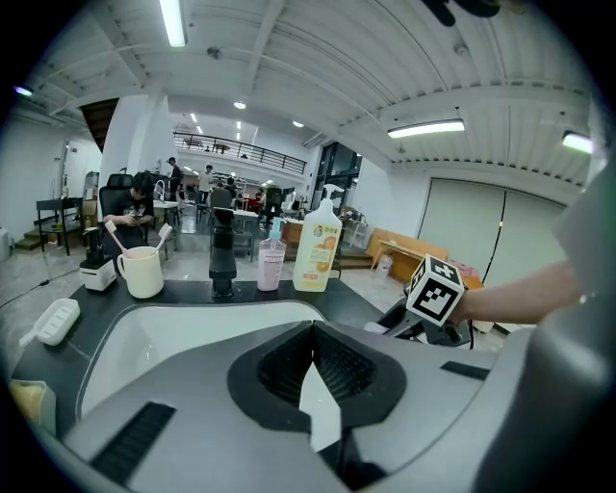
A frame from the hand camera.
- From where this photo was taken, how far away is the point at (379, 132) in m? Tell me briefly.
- The point at (379, 132) sits about 2.22 metres away.
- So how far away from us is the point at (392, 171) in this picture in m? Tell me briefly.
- Somewhere near 3.44 metres.
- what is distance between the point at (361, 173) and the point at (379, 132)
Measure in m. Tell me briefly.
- It comes to 2.06 metres.
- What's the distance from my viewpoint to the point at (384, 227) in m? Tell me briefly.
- 3.69 metres from the camera.
